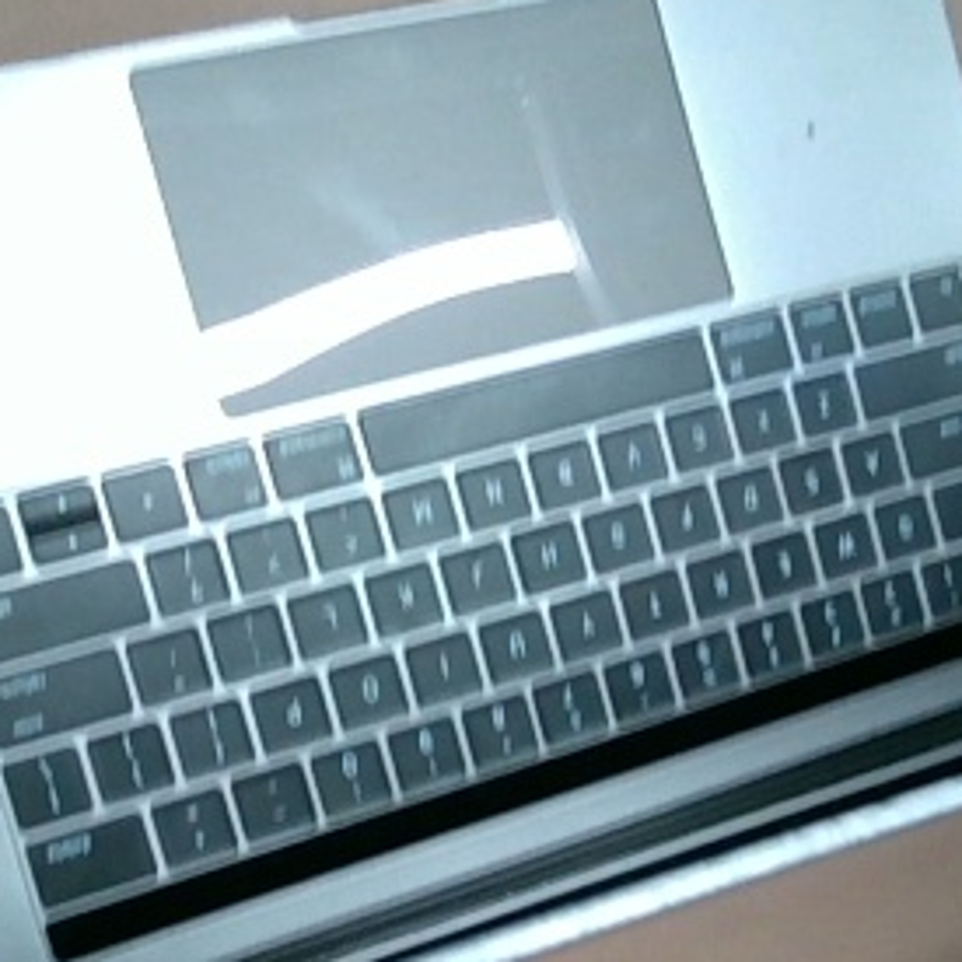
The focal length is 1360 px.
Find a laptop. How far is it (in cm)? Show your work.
Position in the image: (446, 460)
Opposite edges: (331, 24), (567, 931)
Span in pixels = √((567 - 331)² + (931 - 24)²) = 937 px
Physical span ≈ 22.6 cm
Distance from the camera = focal length × physical span / span in pixels = 1360 × 22.6 / 937 = 32.8 cm
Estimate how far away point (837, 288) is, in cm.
35.8
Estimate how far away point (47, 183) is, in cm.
30.6
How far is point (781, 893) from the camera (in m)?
0.354
